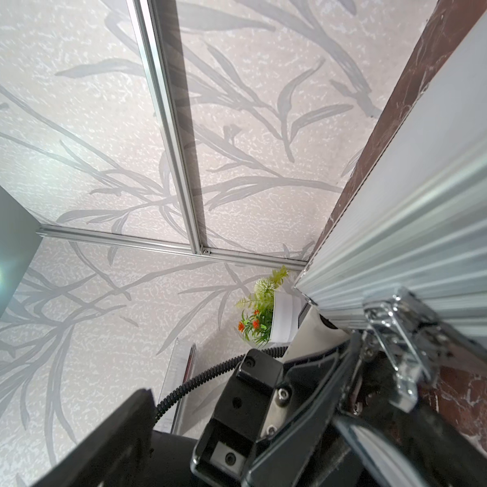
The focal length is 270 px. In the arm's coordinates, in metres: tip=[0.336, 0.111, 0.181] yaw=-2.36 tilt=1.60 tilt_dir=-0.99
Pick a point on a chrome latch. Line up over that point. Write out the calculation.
Chrome latch: pixel (401, 338)
Where the gripper would land: (367, 415)
Error right in the picture ≈ 0.028 m
Error up in the picture ≈ 0.003 m
Picture right, in the arm's axes = (cos(yaw), sin(yaw)) = (cos(-2.36), sin(-2.36)) = (-0.710, -0.704)
Picture up, in the arm's axes = (-sin(yaw), cos(yaw)) = (0.704, -0.710)
Move = error right * picture right + error up * picture up = 0.028 * (-0.710, -0.704) + 0.003 * (0.704, -0.710) = (-0.018, -0.022) m
Target = tip + move = (0.336, 0.111) + (-0.018, -0.022) = (0.318, 0.089) m
Length of the move = sqrt((-0.018)^2 + (-0.022)^2) = 0.028 m
Lined up already (within 0.02 m)? 0.028 >= 0.02, so no
